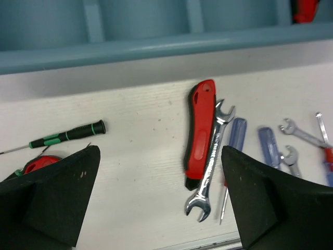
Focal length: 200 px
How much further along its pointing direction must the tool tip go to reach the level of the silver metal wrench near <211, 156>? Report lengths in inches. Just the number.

3.0

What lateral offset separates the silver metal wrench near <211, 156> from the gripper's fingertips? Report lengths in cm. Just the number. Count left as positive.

-7.1

